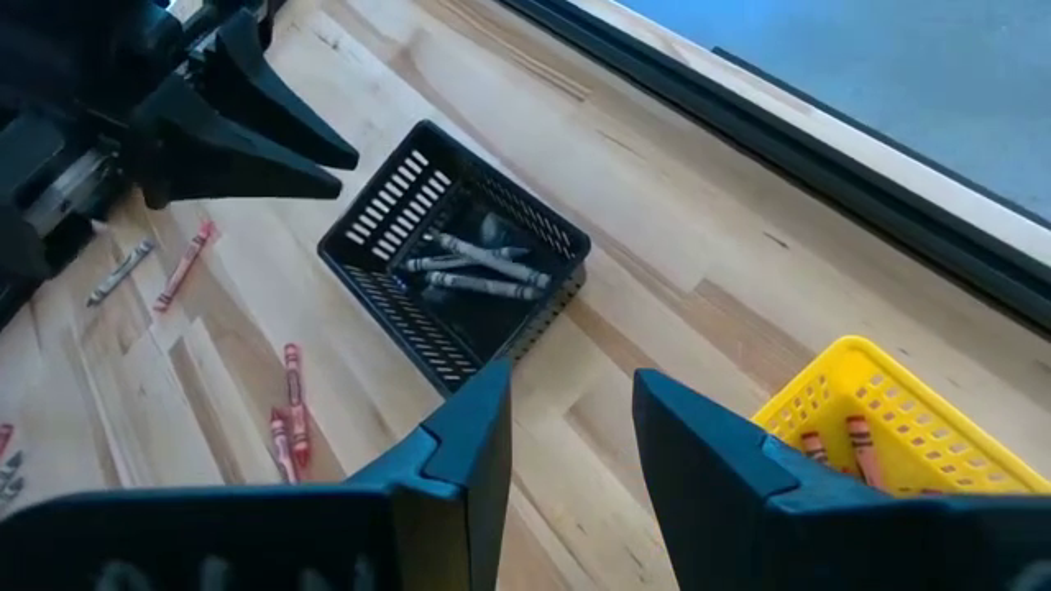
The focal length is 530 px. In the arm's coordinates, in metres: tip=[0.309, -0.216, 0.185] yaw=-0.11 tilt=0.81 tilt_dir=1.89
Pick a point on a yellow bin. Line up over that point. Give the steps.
Yellow bin: at (940, 453)
Spot straight below the gripper: (704, 454)
Error right in the image ≈ 0.096 m
Error up in the image ≈ -0.003 m
Image right, in the arm's axes = (cos(yaw), sin(yaw)) = (cos(-0.11), sin(-0.11)) = (0.994, -0.110)
Image up, in the arm's axes = (-sin(yaw), cos(yaw)) = (0.110, 0.994)
Move = error right * image right + error up * image up = 0.096 * (0.994, -0.110) + (-0.003) * (0.110, 0.994) = (0.095, -0.014) m
Target = tip + move = (0.309, -0.216) + (0.095, -0.014) = (0.404, -0.230) m
Distance to move = sqrt(0.095^2 + (-0.014)^2) = 0.096 m
Lined up before moving (within 0.02 m)? 0.096 >= 0.02, so no
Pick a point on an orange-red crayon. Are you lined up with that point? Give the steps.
Orange-red crayon: at (859, 432)
Spot straight below the gripper: (704, 454)
Error right in the image ≈ 0.071 m
Error up in the image ≈ 0.008 m
Image right, in the arm's axes = (cos(yaw), sin(yaw)) = (cos(-0.11), sin(-0.11)) = (0.994, -0.110)
Image up, in the arm's axes = (-sin(yaw), cos(yaw)) = (0.110, 0.994)
Move = error right * image right + error up * image up = 0.071 * (0.994, -0.110) + 0.008 * (0.110, 0.994) = (0.071, 0.000) m
Target = tip + move = (0.309, -0.216) + (0.071, 0.000) = (0.380, -0.216) m
Distance to move = sqrt(0.071^2 + 0.000^2) = 0.071 m
Lined up (within 0.02 m)? 0.071 >= 0.02, so no
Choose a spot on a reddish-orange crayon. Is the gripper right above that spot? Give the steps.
Reddish-orange crayon: at (283, 457)
Spot straight below the gripper: (704, 454)
Error right in the image ≈ -0.284 m
Error up in the image ≈ 0.004 m
Image right, in the arm's axes = (cos(yaw), sin(yaw)) = (cos(-0.11), sin(-0.11)) = (0.994, -0.110)
Image up, in the arm's axes = (-sin(yaw), cos(yaw)) = (0.110, 0.994)
Move = error right * image right + error up * image up = -0.284 * (0.994, -0.110) + 0.004 * (0.110, 0.994) = (-0.282, 0.035) m
Target = tip + move = (0.309, -0.216) + (-0.282, 0.035) = (0.027, -0.181) m
Distance to move = sqrt((-0.282)^2 + 0.035^2) = 0.284 m
Lined up (within 0.02 m)? 0.284 >= 0.02, so no
